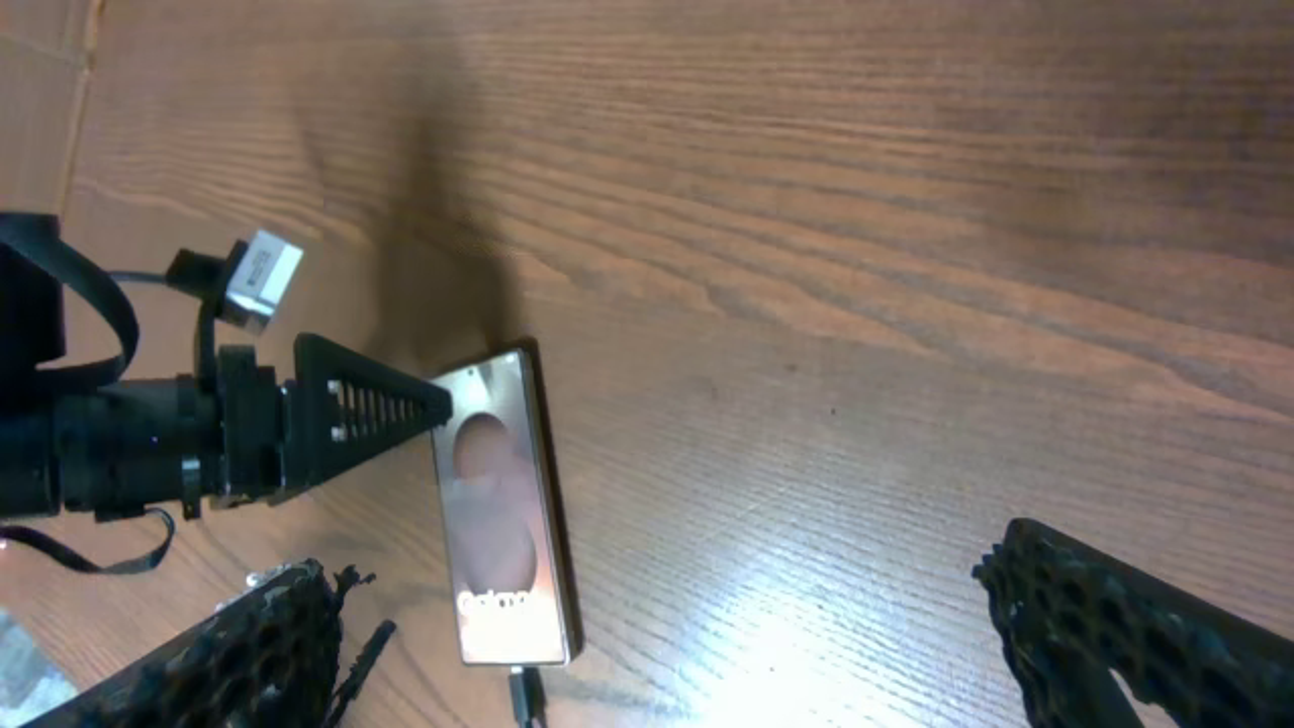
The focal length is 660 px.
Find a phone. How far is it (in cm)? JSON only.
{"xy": [492, 447], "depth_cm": 35.5}
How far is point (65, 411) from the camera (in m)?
0.256
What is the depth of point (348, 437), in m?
0.295
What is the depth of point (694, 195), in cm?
31.6
